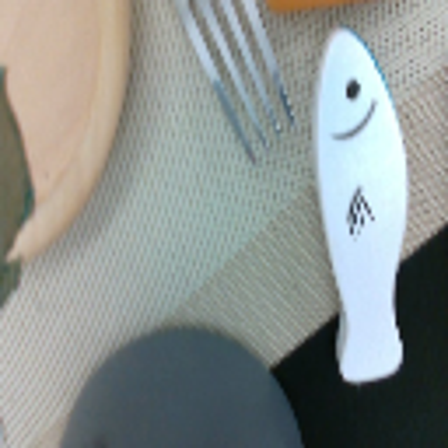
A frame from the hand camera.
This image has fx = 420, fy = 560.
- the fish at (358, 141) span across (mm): 33
